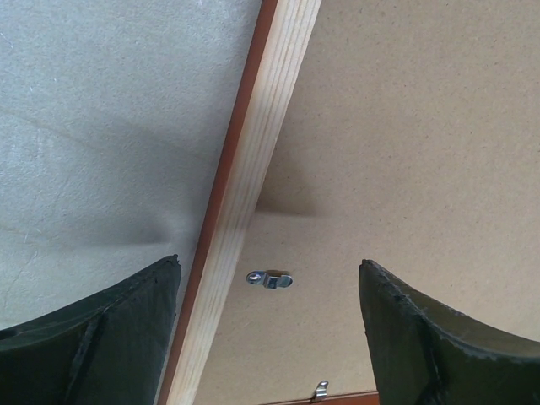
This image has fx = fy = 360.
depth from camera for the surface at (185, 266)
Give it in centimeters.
17.1 cm.
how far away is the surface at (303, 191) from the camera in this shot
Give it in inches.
6.6 in.
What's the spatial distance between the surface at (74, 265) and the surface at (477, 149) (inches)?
8.0 in.
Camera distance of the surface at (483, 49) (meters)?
0.160 m.
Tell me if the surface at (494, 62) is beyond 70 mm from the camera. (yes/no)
Yes.
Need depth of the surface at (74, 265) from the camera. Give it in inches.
6.1 in.
